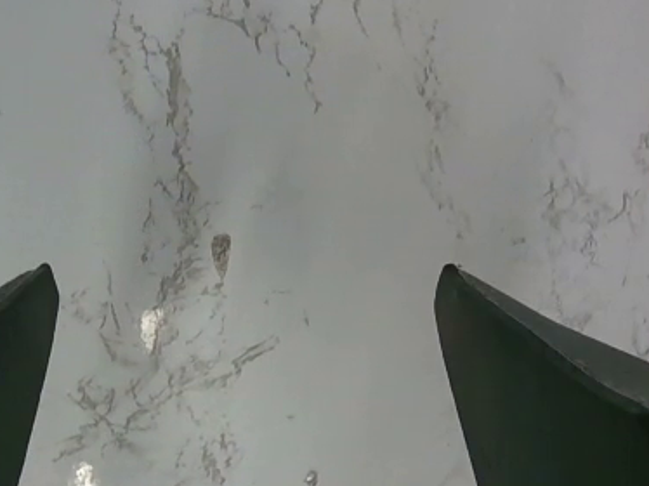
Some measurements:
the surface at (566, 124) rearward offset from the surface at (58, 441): 5.0cm
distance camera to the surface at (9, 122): 20.8cm
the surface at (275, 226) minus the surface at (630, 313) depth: -6.0cm
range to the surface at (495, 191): 27.3cm
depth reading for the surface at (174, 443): 24.4cm
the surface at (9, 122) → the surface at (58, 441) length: 11.0cm
